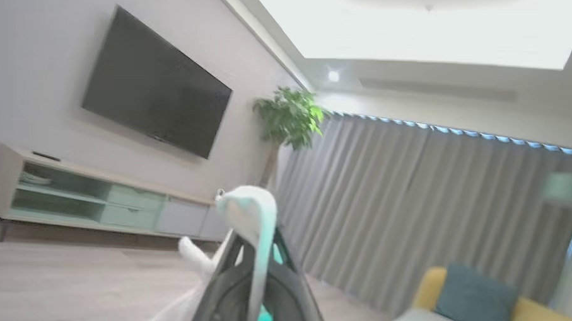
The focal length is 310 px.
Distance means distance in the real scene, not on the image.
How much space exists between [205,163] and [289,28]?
5.404ft

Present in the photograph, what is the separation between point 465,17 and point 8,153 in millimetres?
3237

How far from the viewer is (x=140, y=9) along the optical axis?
2.282 metres

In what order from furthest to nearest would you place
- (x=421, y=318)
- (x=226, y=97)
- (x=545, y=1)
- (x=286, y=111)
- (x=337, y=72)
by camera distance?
1. (x=337, y=72)
2. (x=286, y=111)
3. (x=226, y=97)
4. (x=545, y=1)
5. (x=421, y=318)

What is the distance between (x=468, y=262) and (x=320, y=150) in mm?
2084

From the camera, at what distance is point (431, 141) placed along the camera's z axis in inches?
143.10

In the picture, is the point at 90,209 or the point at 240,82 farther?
the point at 240,82

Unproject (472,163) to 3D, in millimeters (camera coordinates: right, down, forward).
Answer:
(1908, 47, 3385)

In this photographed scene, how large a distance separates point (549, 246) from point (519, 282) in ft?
1.367

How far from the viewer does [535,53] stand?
2591 mm

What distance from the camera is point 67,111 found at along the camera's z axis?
1.974 meters

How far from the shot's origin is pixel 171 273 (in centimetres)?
201.7

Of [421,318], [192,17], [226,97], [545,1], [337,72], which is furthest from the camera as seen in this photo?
[337,72]

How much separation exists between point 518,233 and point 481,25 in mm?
1894

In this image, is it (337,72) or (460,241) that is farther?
(337,72)

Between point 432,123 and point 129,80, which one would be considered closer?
point 129,80

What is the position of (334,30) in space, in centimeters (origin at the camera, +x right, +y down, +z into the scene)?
(47.1, -128.2, 332.6)

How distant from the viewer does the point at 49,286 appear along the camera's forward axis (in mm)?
1280

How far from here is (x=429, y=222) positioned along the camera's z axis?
132.44 inches

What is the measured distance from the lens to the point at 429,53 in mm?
3073

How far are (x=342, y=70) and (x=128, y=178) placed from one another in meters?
2.730

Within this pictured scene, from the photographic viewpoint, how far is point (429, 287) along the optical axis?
2.402 meters

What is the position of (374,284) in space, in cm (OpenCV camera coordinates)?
(97.9, 136.4, 337.3)
